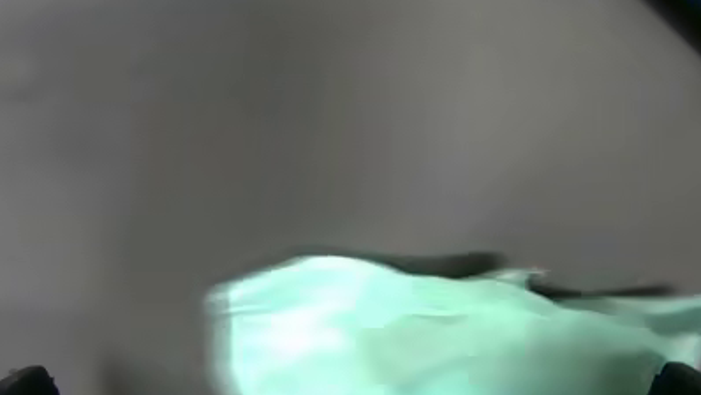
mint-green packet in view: yes
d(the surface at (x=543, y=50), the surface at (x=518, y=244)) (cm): 3.4
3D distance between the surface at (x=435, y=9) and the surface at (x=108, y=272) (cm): 7.5
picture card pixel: no picture card in view
